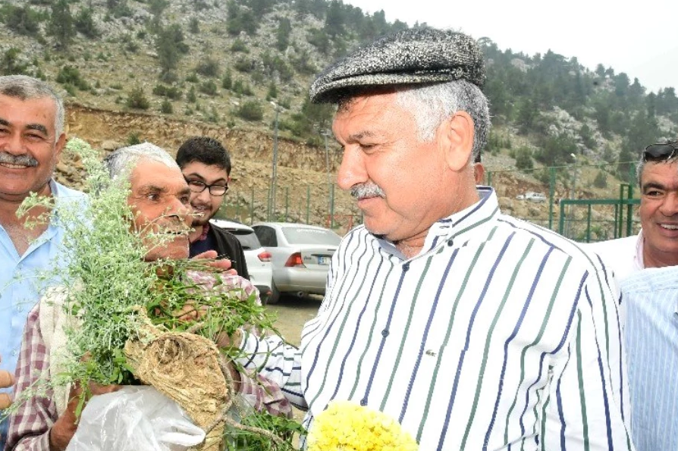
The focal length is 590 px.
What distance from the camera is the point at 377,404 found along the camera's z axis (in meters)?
1.66

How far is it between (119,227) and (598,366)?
1276 mm

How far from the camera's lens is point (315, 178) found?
132 ft

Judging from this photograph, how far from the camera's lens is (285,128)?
144 feet

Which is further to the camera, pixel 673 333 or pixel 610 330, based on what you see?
pixel 673 333

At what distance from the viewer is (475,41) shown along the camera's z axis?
1.86 metres

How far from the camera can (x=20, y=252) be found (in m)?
2.61

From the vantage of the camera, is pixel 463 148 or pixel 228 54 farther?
pixel 228 54

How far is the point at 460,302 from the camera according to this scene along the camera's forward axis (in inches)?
66.2

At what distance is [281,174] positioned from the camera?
38.9 meters

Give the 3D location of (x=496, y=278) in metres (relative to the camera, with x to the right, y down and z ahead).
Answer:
(0.43, 0.15, 1.68)

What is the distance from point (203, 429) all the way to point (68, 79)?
41.3 meters

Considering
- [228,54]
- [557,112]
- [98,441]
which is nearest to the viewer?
[98,441]

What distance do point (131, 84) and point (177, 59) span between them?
8431mm

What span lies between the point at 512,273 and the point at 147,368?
99cm

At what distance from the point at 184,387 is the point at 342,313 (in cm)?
69

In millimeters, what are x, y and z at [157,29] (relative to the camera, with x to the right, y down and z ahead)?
(-17251, -18567, 55406)

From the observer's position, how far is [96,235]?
1.53m

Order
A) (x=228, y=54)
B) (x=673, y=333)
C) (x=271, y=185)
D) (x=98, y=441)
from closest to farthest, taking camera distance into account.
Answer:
(x=98, y=441), (x=673, y=333), (x=271, y=185), (x=228, y=54)

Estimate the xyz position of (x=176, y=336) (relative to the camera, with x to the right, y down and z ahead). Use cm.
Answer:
(-38, 26, 136)

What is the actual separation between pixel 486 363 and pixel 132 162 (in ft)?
3.75

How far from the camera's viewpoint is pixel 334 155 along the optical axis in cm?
4280

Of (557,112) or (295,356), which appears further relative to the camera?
(557,112)
